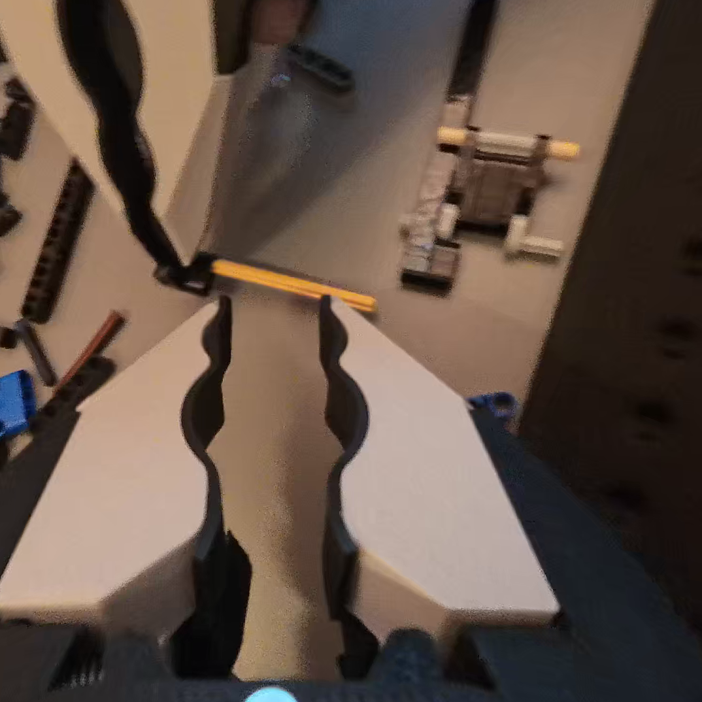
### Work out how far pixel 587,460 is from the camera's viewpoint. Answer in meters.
Approximately 0.142 m.

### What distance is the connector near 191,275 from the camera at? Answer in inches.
Maybe 6.9 in.

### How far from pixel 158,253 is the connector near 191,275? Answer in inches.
0.7 in or so.

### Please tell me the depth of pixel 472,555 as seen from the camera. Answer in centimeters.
7.1 cm.

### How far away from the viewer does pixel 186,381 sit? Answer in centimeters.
Estimated at 9.7 cm.

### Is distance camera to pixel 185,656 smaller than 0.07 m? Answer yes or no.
no

